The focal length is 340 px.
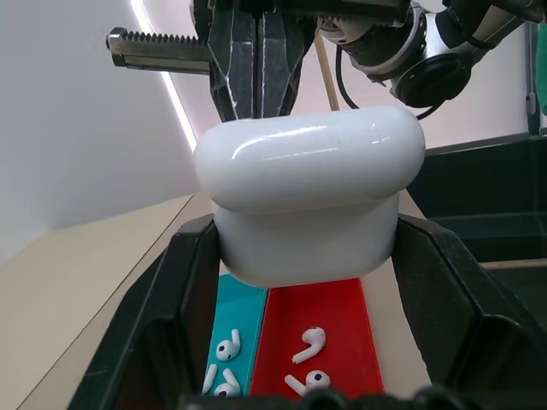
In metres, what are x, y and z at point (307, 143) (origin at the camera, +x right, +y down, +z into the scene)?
(0.007, -0.013, 0.069)

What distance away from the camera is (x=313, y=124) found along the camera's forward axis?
0.229 ft

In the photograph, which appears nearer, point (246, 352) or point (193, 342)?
point (193, 342)

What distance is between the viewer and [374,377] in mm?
204

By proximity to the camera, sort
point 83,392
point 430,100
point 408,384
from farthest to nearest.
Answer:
point 430,100, point 408,384, point 83,392

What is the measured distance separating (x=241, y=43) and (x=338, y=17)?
0.144 feet

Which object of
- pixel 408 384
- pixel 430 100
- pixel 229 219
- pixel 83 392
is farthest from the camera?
pixel 430 100

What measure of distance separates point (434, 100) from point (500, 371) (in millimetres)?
284

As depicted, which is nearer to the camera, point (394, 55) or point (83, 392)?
point (83, 392)

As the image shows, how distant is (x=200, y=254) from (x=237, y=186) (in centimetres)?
1.8

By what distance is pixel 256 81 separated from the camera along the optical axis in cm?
9.3

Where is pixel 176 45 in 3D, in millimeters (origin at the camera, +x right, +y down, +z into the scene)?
(-38, -64, 131)

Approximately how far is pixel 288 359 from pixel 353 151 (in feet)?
0.69

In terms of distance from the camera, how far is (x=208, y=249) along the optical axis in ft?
0.28

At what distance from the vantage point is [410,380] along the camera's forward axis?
0.645 feet

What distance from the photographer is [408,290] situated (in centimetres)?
8.5

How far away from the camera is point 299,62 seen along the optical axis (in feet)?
0.33

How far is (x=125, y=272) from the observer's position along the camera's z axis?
18.46 inches

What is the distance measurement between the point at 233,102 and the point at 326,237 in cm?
4.4

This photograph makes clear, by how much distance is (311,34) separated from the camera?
12.9cm

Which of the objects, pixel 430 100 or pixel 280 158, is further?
pixel 430 100

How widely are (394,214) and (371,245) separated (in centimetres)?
1.0

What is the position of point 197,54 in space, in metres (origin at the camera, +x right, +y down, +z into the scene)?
(-0.029, -0.060, 0.131)
